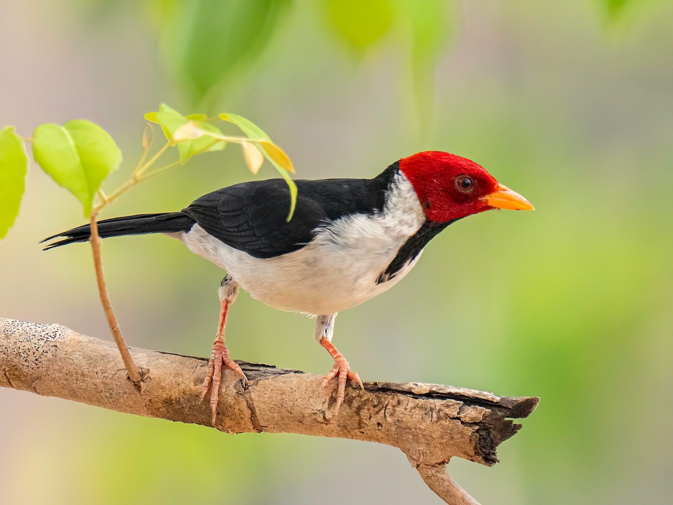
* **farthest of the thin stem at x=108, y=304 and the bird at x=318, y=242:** the bird
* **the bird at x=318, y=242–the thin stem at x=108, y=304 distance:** 3.4 inches
